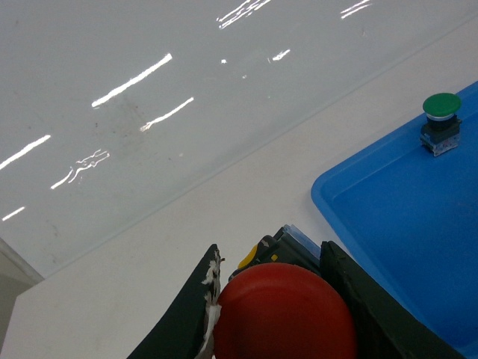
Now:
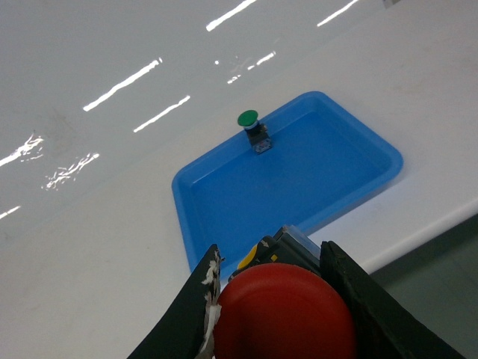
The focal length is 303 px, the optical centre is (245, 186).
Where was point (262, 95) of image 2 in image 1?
[395, 78]
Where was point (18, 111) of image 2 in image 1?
[78, 99]
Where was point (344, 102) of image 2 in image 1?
out of view
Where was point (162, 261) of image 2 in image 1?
hidden
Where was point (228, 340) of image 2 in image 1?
on the gripper
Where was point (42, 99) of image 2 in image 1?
[111, 82]
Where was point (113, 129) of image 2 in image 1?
[196, 123]
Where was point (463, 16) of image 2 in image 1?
out of view
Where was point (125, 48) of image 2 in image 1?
[224, 13]
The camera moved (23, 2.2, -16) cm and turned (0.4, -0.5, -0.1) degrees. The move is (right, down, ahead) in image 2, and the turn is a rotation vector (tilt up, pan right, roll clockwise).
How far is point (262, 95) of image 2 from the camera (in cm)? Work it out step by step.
In image 1: (395, 78)
Lens distortion: small
With the camera's turn undone = (395, 78) rotated by (-0.4, 0.5, 0.1) degrees = (398, 80)
Shift in x = 398 − 262 = 136 px
Pixels from centre = 398 − 245 = 153 px
Depth = (focal length × move right − pixels from centre × move ahead) ÷ shift = (303 × 23 − 153 × (-16)) ÷ 136 = (6969 − (-2448)) ÷ 136 = 9417 ÷ 136 = 69.2 cm
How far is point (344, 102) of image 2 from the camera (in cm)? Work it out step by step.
In image 1: out of view, so can't triangulate
Depth ≈ 54.6 cm
